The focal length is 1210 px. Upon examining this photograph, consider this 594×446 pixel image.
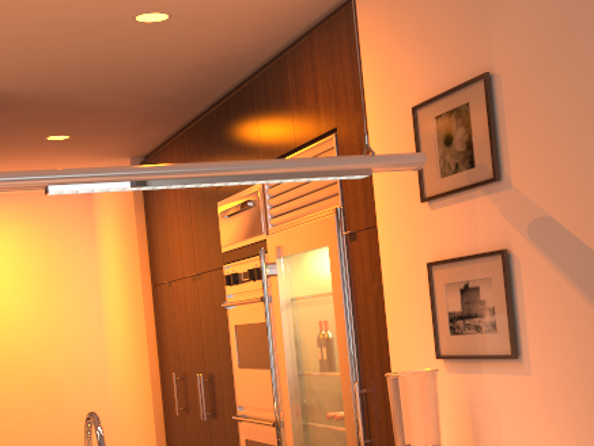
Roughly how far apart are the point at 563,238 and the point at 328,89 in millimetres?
1767

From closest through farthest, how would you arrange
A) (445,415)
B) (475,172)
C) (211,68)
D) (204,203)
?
1. (475,172)
2. (445,415)
3. (211,68)
4. (204,203)

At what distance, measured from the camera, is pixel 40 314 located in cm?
916

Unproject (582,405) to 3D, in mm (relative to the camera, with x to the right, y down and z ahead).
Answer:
(710, 454, 2958)

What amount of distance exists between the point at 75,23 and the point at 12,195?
4.96 m

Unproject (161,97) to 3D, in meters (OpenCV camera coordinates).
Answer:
(-0.66, -0.61, 5.96)

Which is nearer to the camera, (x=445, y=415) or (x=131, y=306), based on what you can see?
(x=445, y=415)

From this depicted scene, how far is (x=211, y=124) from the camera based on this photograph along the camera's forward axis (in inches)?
243

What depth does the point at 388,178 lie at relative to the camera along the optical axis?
13.2 feet

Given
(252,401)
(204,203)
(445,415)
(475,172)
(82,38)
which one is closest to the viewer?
(475,172)

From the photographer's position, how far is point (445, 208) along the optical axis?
3622mm

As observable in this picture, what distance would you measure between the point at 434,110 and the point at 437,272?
1.60 feet

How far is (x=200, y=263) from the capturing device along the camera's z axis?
21.6ft

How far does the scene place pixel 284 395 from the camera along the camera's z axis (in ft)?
17.3

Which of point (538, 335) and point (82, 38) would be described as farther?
point (82, 38)

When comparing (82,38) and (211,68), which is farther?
(211,68)

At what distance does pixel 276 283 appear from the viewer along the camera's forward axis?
5263 millimetres

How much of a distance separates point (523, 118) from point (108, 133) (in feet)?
13.4

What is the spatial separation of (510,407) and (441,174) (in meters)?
0.74

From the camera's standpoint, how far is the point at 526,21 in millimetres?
3118

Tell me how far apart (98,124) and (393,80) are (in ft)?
9.71

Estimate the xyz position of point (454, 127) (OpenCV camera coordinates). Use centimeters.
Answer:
(46, -28, 350)

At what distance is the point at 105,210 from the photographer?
8835 millimetres
